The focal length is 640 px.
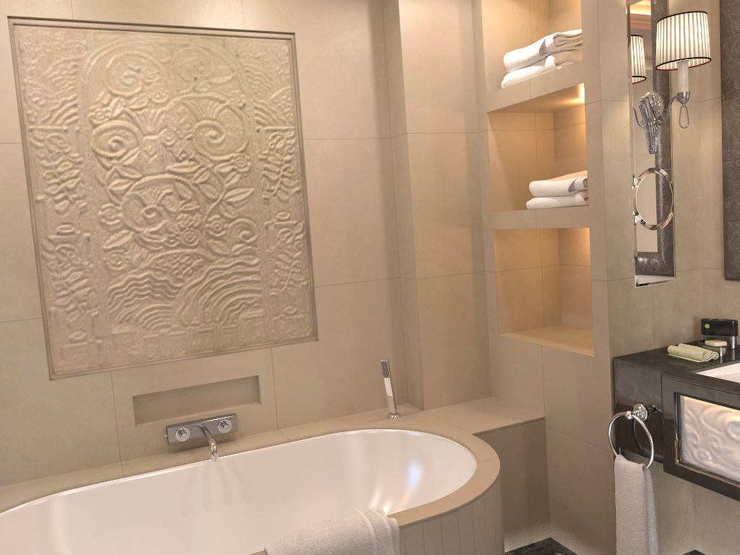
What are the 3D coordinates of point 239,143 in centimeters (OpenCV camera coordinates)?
(-54, -56, 267)

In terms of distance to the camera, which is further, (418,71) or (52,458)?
(418,71)

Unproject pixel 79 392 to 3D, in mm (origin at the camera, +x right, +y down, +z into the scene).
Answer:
(-1107, 439, 2440)

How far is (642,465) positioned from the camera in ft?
7.11

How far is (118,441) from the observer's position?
2508 mm

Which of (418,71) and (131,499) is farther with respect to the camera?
(418,71)

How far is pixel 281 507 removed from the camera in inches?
100

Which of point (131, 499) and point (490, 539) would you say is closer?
point (490, 539)

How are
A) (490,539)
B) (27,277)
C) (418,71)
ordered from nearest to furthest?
(490,539)
(27,277)
(418,71)

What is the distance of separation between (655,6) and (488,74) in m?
0.74

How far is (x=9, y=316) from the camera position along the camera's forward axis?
2329mm

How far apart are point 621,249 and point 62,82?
7.06ft

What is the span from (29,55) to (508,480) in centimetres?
247

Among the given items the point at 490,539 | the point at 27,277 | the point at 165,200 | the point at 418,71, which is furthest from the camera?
the point at 418,71

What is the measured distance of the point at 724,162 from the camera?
235cm

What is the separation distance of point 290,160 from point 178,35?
0.66 meters

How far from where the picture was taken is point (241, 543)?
244 centimetres

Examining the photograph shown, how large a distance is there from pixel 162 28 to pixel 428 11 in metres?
1.12

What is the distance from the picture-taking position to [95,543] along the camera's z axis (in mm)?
2282

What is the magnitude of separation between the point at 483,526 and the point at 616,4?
1837 millimetres

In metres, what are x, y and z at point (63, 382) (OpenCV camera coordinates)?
(-1.16, 0.40, 2.42)

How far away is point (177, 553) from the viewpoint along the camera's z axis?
7.73ft

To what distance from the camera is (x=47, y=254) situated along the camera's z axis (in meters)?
2.39
